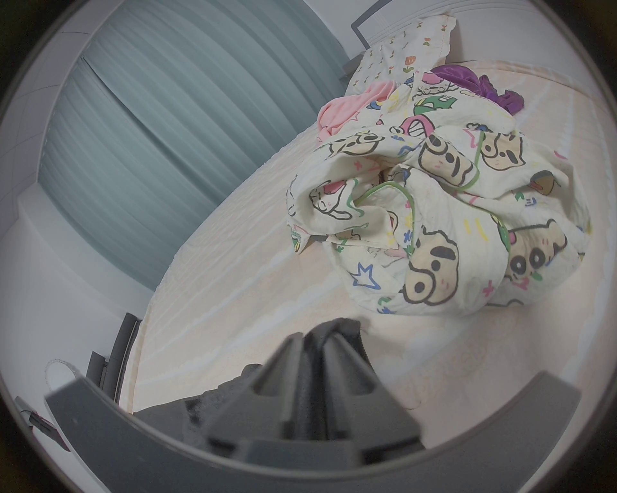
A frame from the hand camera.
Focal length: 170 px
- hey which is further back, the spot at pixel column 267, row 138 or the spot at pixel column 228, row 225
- the spot at pixel column 267, row 138
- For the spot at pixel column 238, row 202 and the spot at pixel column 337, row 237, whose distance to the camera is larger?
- the spot at pixel column 238, row 202
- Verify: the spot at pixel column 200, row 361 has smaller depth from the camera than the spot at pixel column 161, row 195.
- yes
